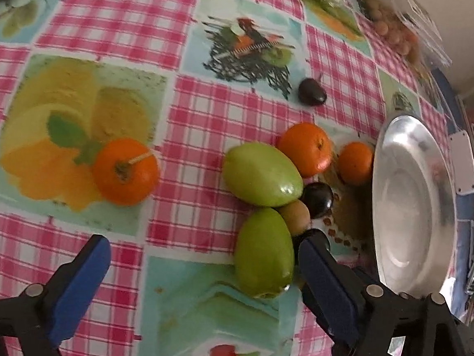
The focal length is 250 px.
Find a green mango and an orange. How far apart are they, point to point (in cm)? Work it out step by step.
Green mango: pixel (256, 172), depth ≈ 14.5 cm
Orange: pixel (305, 144), depth ≈ 16.2 cm
Offset across the image ≈ 4.2 cm
Depth offset = 16.2 − 14.5 = 1.7 cm
Distance = √(offset across the image² + depth offset²) = √(4.2² + 1.7²) = 4.5 cm
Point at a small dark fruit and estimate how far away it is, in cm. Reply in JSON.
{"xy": [312, 94], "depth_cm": 19.5}
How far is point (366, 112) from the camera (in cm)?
24.0
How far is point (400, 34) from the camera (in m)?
0.311
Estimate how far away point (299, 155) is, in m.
0.163
